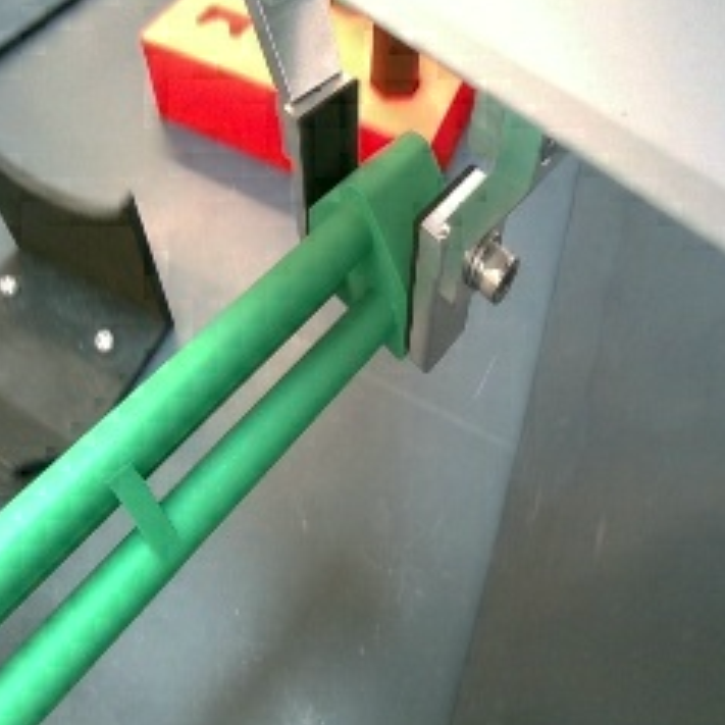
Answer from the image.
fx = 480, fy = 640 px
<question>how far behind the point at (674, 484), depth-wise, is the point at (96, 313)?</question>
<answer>10.5 cm</answer>
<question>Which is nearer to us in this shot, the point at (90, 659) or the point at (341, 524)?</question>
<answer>the point at (90, 659)</answer>
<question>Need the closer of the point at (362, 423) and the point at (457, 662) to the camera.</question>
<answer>the point at (457, 662)</answer>
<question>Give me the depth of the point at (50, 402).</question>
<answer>25.6 cm</answer>
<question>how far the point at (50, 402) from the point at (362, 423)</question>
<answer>17.1 cm</answer>
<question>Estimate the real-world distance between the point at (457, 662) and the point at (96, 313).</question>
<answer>24.9 cm</answer>
